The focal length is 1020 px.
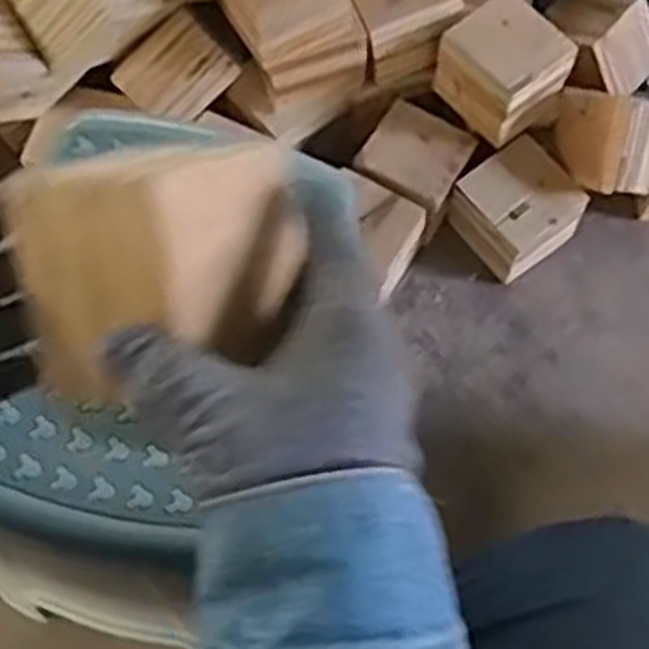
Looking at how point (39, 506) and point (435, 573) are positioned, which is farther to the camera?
point (39, 506)

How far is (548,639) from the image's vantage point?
16.38 inches

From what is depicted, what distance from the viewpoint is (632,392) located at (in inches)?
37.74

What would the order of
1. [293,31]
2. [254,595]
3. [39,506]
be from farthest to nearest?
[293,31]
[39,506]
[254,595]

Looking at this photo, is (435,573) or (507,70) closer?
(435,573)

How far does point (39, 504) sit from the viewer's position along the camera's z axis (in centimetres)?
61.0

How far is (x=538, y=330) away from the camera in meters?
0.983

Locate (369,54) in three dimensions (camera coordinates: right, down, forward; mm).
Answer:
(44, -254, 970)

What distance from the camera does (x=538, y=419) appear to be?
938mm

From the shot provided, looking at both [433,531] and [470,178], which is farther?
[470,178]

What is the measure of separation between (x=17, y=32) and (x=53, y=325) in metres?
0.566

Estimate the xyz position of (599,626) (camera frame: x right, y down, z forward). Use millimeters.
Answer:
(114, 125, 411)

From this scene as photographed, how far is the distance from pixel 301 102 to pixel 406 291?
8.35 inches

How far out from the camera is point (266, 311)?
17.05 inches

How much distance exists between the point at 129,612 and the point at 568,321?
1.700 feet

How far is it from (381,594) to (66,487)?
1.078 feet

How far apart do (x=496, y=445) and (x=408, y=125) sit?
1.069 feet

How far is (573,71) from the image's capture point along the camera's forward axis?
971 millimetres

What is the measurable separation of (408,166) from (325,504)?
2.294 feet

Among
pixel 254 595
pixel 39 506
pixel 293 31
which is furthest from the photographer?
pixel 293 31

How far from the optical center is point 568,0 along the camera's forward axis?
1.054 meters

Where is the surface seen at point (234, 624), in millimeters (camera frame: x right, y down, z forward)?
(-31, 105, 352)

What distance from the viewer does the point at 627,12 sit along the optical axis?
1011mm
